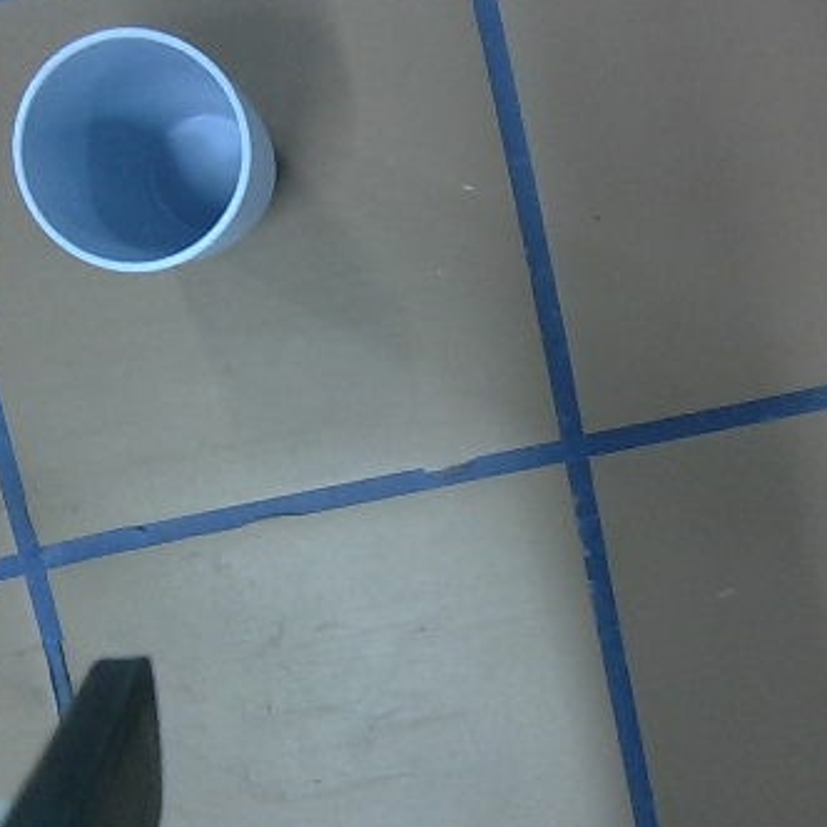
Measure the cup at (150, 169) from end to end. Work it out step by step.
Real size ≈ 8.1 cm
Endpoints: (45, 64), (226, 245)
Size in pixels = √((226 − 45)² + (245 − 64)²) = 256 px
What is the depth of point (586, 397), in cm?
47.8
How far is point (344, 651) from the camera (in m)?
0.499
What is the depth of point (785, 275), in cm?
46.7
